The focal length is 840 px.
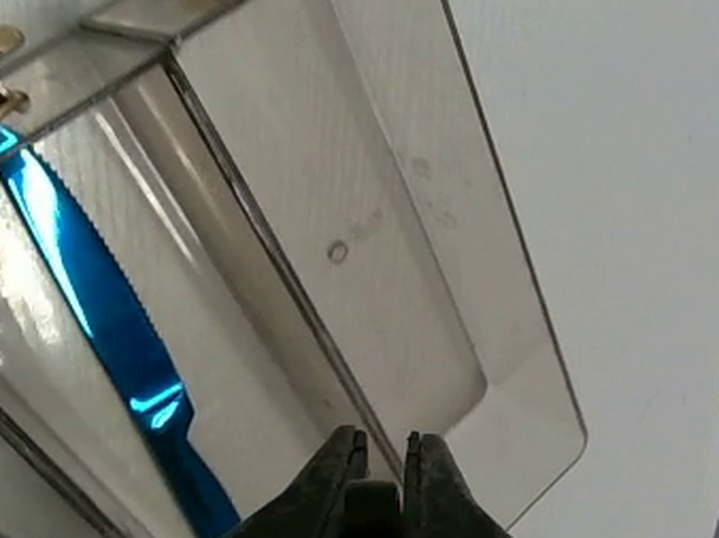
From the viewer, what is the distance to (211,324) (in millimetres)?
293

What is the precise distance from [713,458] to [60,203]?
45.5 centimetres

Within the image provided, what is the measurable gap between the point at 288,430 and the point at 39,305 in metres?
0.109

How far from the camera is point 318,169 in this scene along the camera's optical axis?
0.300 m

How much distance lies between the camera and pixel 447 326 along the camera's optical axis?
35.7 cm

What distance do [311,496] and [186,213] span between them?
0.599ft

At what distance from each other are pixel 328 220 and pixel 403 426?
10.5cm

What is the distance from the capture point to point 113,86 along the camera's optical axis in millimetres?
186

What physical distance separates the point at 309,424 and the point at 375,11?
0.512ft

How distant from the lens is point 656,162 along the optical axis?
1.337 feet

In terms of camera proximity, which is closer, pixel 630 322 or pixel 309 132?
pixel 309 132

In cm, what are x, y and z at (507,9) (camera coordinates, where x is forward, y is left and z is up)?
(32.7, -5.7, 9.9)

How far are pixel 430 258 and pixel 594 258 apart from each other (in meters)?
0.105

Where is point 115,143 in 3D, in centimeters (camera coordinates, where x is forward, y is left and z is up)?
(25.8, 7.2, 3.7)

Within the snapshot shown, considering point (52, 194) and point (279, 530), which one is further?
point (52, 194)

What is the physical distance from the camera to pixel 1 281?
0.249 m

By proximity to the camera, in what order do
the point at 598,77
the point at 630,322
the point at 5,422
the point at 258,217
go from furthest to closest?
the point at 630,322, the point at 598,77, the point at 258,217, the point at 5,422

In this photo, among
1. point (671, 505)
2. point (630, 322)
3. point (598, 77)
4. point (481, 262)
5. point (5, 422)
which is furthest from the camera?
point (671, 505)

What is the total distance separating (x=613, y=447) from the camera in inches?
18.13

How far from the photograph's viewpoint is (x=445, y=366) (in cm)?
36.4

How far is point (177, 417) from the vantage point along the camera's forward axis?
290 mm

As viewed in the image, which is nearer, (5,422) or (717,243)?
(5,422)

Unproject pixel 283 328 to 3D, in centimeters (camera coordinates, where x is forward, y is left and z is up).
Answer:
(30.5, 2.7, -2.2)
